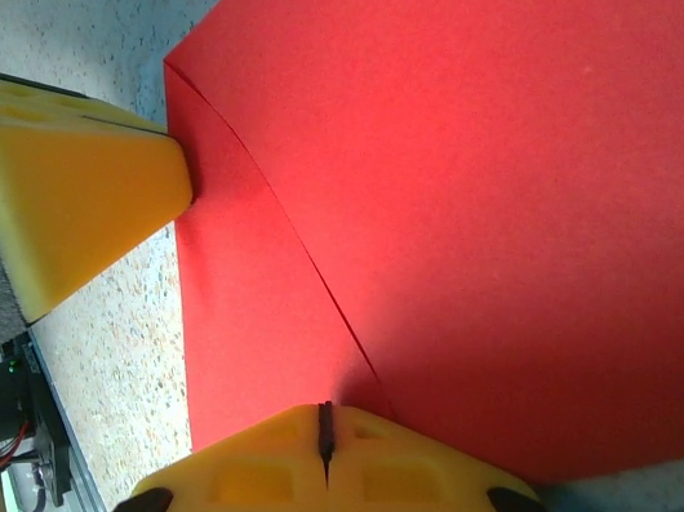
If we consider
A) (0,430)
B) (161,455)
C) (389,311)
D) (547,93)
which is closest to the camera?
(547,93)

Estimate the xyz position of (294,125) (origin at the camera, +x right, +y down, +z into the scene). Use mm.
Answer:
(-9, -24, 94)

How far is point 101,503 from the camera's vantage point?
0.284m

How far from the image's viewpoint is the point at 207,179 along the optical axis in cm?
12.2

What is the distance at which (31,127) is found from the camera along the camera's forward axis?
0.261ft

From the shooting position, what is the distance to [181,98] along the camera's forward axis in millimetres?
128

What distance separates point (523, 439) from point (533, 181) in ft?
0.112

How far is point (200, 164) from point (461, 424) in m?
0.086

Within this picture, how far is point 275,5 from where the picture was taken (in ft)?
0.311

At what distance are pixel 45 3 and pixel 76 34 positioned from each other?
0.188 feet

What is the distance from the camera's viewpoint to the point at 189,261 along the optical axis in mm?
135

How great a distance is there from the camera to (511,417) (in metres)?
0.069

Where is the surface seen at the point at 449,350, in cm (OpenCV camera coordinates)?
(1.6, 1.4, 7.5)

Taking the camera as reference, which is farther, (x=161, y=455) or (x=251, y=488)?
(x=161, y=455)

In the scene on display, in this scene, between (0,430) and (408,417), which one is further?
(0,430)

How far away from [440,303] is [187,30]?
0.101 m

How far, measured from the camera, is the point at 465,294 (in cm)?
7.1

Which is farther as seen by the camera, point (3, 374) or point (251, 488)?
point (3, 374)

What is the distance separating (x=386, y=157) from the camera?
78 mm

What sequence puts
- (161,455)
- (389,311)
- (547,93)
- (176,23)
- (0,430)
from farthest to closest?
(0,430), (161,455), (176,23), (389,311), (547,93)

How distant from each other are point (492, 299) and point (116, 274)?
0.576 ft

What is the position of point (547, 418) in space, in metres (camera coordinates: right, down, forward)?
(0.026, 0.021, 0.065)

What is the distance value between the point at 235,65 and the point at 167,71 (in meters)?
0.034
